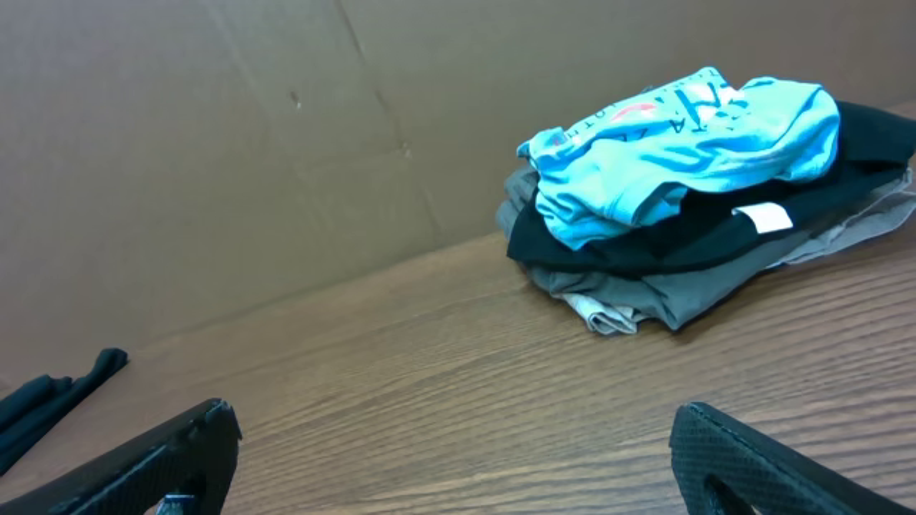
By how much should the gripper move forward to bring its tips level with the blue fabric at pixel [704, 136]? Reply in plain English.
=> That'd be 285 mm.
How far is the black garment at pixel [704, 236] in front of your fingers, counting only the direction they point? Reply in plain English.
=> Roughly 251 mm.
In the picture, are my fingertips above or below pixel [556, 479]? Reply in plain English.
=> The fingertips appear above pixel [556, 479] in the picture.
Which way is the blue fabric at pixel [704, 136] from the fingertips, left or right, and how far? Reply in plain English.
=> Should be 188 mm right.
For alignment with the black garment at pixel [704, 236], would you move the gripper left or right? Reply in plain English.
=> Right, no doubt.
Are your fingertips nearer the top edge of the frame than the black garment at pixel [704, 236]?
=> No.
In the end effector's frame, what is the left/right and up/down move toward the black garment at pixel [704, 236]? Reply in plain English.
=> Go 187 mm right and 60 mm down.
